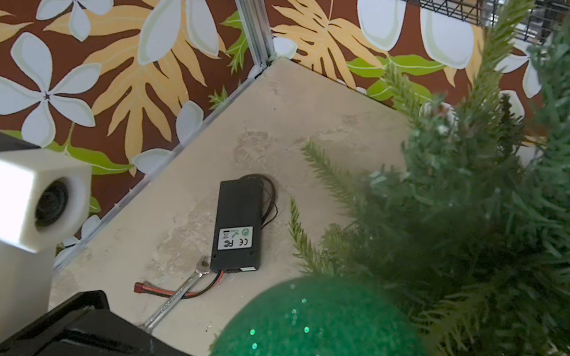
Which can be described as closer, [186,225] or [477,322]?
[477,322]

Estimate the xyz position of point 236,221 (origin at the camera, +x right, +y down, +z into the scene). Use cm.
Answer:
(-7.0, 6.2, 52.9)

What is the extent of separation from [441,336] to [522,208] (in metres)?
0.056

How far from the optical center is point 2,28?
0.456 m

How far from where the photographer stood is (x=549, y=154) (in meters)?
0.119

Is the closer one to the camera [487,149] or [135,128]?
[487,149]

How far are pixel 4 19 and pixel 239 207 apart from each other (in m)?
0.346

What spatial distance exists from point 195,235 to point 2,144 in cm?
43.3

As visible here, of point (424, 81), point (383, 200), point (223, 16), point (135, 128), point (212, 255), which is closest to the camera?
point (383, 200)

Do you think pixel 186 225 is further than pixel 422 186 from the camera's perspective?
Yes

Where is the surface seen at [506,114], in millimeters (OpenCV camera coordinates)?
(96, -25, 146)

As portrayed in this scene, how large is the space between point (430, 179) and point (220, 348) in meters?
0.083

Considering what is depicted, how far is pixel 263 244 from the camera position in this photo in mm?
527

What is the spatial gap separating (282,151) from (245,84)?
246 millimetres

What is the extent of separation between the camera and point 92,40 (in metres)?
0.536

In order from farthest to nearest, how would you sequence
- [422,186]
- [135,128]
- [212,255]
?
[135,128]
[212,255]
[422,186]

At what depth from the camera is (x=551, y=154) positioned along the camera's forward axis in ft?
0.386

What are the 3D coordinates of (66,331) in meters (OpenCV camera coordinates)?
(-0.092, 0.061, 0.153)

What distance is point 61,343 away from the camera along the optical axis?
0.143 m

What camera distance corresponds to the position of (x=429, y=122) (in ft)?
0.342

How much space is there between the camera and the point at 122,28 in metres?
0.560

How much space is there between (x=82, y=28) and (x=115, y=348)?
1.615ft

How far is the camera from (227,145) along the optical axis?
0.649 m
